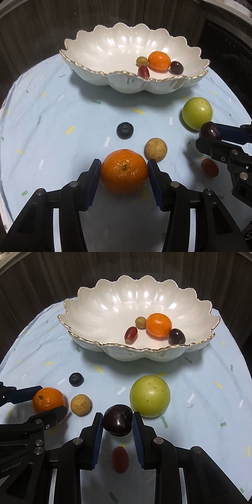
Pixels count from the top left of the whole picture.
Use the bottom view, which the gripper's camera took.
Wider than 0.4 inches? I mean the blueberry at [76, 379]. yes
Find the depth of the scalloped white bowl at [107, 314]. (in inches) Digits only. 10.6
